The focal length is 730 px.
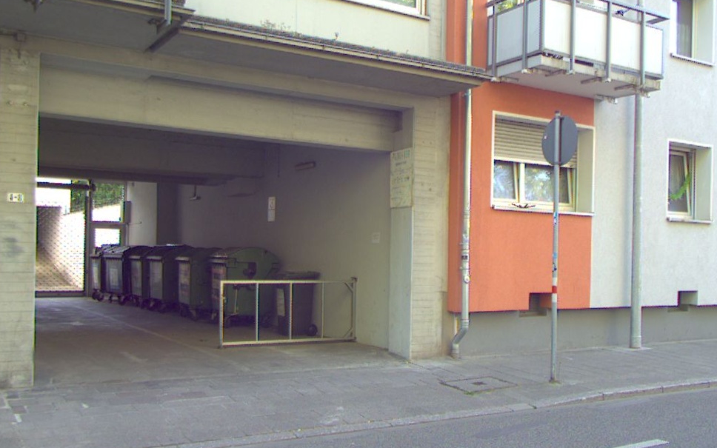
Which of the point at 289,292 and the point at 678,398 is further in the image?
the point at 289,292

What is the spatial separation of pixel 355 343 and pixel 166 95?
4.30m

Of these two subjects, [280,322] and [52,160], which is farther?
[52,160]

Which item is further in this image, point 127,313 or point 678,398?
point 127,313

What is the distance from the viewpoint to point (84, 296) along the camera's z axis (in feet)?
60.6

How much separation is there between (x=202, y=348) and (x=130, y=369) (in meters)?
1.69

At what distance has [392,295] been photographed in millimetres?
10379

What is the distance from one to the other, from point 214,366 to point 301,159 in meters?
5.21

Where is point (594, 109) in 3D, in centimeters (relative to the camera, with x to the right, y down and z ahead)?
(376, -176, 1191)

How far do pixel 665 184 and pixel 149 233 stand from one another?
12480 mm

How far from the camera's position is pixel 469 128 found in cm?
1048

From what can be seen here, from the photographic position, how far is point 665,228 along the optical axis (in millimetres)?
12888

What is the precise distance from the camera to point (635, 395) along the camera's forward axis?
27.6 feet

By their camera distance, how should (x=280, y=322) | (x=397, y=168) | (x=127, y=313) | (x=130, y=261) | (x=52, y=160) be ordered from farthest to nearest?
(x=130, y=261)
(x=127, y=313)
(x=52, y=160)
(x=280, y=322)
(x=397, y=168)

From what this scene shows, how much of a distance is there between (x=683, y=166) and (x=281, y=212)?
756 centimetres

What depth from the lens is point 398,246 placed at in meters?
10.3

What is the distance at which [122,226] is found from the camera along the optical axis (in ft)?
69.9

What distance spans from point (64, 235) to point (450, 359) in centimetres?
2325

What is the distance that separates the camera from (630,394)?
8439mm

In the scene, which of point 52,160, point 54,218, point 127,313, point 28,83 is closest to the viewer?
point 28,83

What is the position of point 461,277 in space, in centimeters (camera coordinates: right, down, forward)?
(142, 72, 1024)

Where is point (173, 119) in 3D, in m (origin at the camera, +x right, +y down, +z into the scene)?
(-2.26, -1.22, 8.88)

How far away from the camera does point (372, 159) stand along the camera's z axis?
1120 cm
